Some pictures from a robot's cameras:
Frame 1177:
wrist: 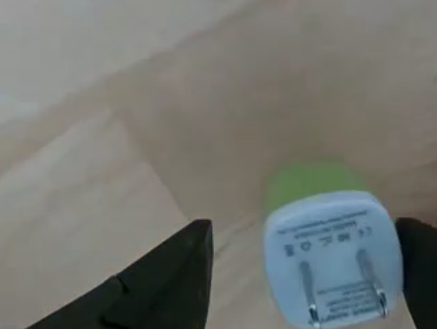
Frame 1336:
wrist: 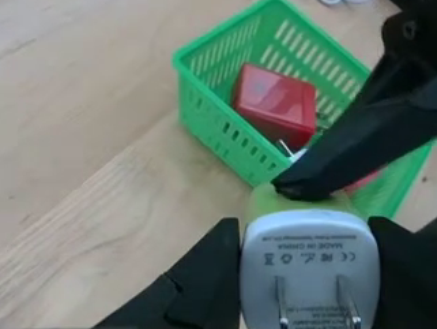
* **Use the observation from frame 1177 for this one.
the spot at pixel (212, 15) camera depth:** 121 millimeters
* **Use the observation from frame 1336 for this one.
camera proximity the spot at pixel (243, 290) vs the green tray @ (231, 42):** The spot at pixel (243, 290)
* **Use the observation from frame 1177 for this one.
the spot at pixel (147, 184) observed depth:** 137 millimeters
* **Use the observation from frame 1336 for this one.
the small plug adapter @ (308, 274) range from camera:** 92 millimeters
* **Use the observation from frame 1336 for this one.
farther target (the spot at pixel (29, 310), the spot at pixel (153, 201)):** The spot at pixel (153, 201)
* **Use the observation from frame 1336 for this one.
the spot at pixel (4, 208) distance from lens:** 239 millimeters
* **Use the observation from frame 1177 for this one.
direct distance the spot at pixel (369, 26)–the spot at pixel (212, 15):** 43 millimeters
